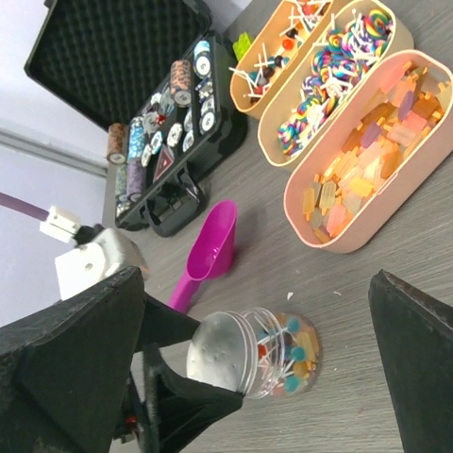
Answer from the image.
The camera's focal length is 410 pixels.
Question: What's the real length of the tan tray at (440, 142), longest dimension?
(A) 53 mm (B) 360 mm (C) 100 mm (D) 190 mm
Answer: (D)

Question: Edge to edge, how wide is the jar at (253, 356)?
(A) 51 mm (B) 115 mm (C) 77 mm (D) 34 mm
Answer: (C)

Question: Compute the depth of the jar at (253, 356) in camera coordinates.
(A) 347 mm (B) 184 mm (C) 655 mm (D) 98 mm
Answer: (A)

